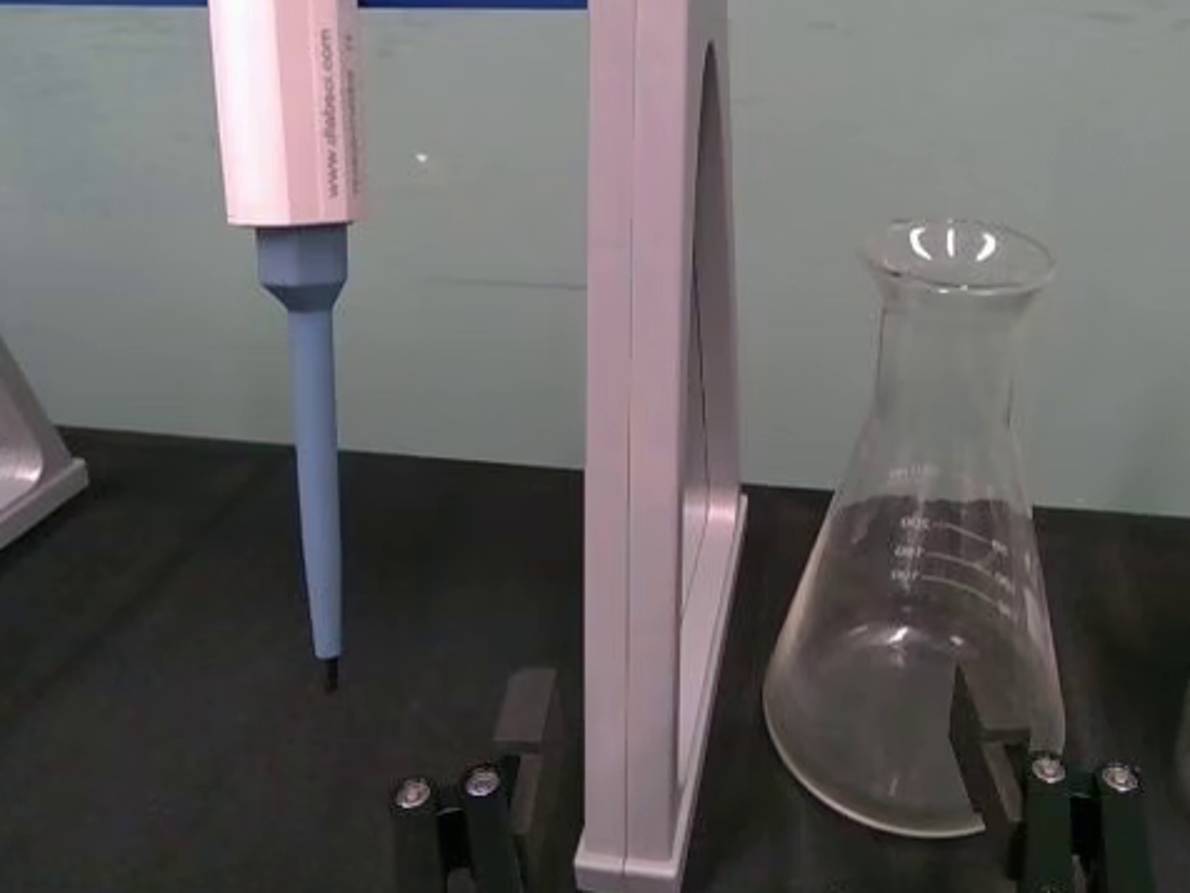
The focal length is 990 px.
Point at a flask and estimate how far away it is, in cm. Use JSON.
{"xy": [928, 564], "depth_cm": 22.7}
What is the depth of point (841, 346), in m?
0.650
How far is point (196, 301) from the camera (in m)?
0.736
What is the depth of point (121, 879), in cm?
25.0
